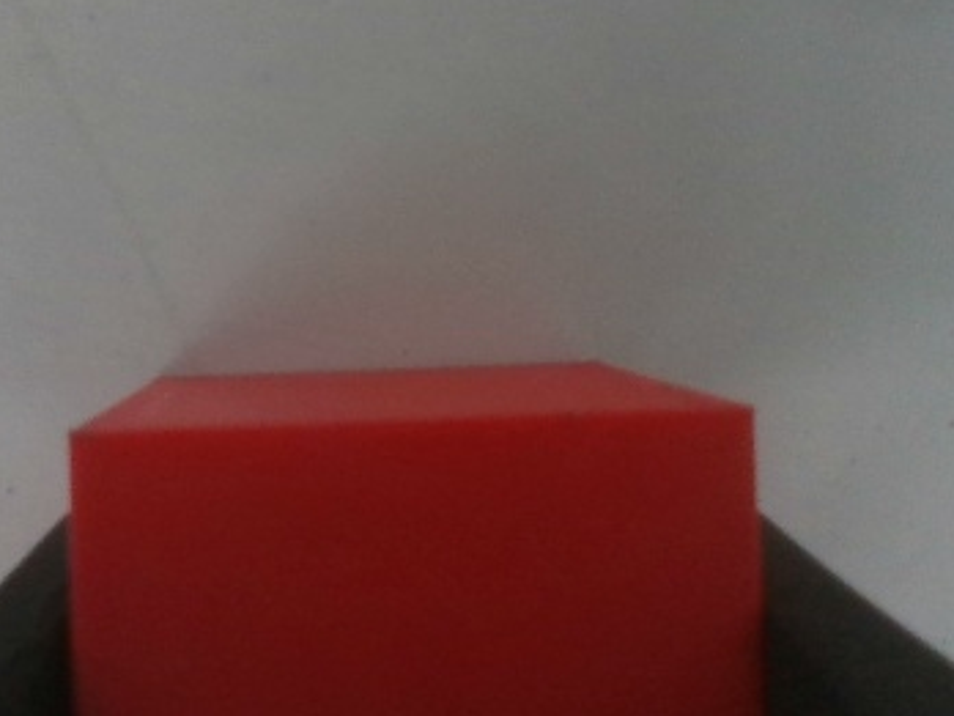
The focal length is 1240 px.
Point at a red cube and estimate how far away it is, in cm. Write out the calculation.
Location: (418, 566)
Edge pixels: (72, 574), (760, 574)
Apparent span = 760 - 72 = 688 px
True span ≈ 5.4 cm
Distance from the camera = focal length * true span / apparent span = 1240 * 5.4 / 688 = 9.7 cm
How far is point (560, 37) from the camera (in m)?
0.15
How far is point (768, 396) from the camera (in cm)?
15.4
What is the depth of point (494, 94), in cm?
15.0
